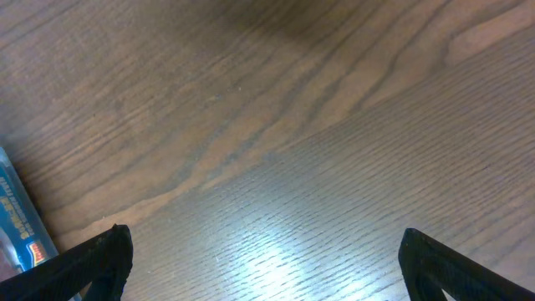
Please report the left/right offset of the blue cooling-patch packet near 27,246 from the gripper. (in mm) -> 210 millimetres to the left
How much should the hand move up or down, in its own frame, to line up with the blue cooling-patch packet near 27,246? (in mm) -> 104 millimetres down
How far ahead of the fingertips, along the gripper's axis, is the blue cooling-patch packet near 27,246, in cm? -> 10.6 centimetres
